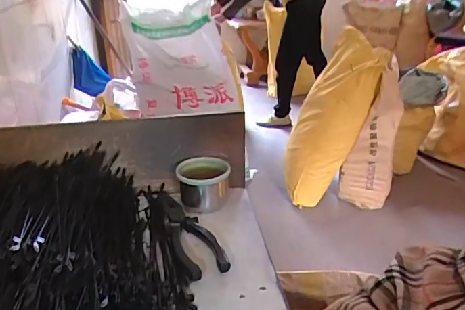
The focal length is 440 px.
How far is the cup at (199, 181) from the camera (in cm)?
57.5
